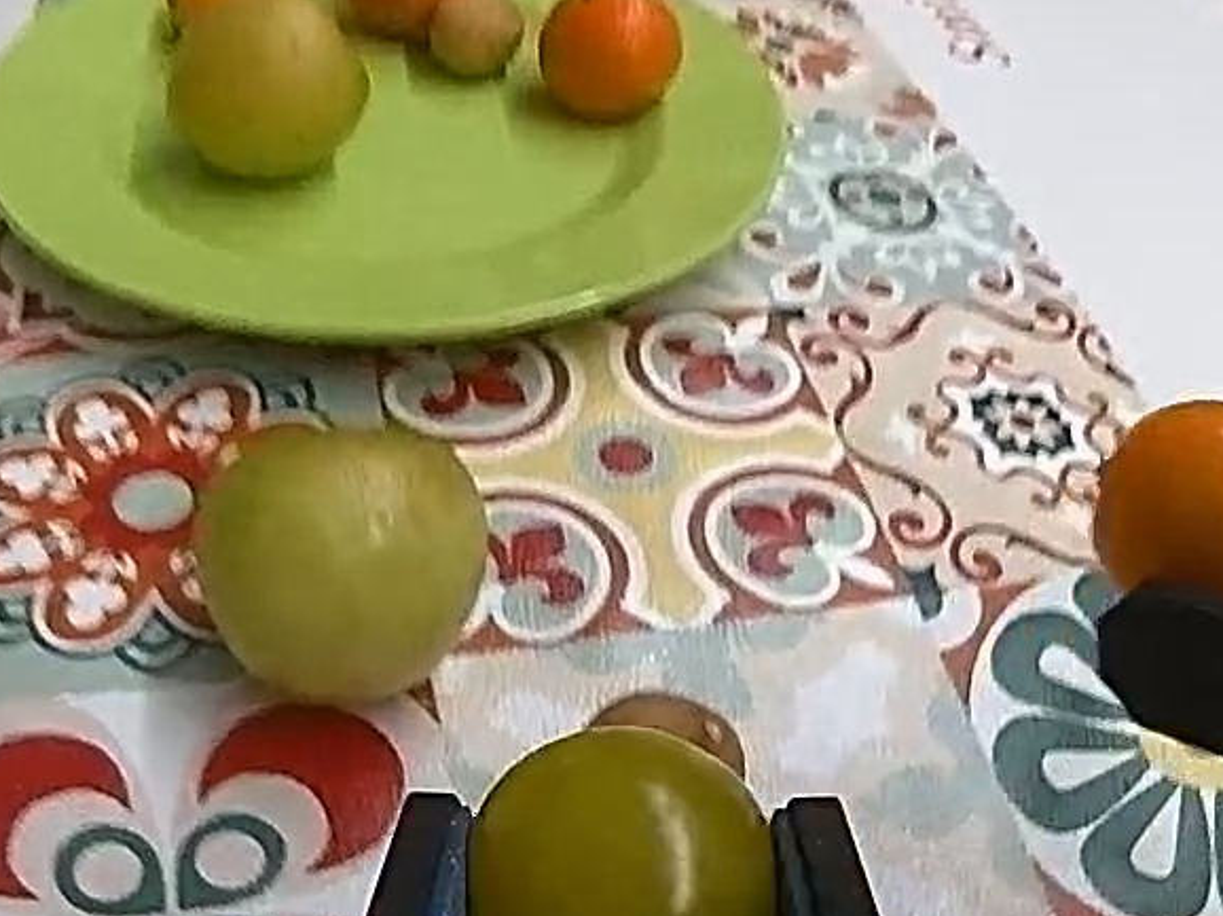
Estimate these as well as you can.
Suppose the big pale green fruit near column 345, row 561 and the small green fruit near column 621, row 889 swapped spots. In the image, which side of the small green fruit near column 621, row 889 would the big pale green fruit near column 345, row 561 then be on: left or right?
Right
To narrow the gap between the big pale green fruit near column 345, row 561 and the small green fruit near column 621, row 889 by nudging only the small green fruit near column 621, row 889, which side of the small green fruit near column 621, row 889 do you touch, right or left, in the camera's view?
Right
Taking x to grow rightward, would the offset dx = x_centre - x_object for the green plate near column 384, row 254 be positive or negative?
Positive
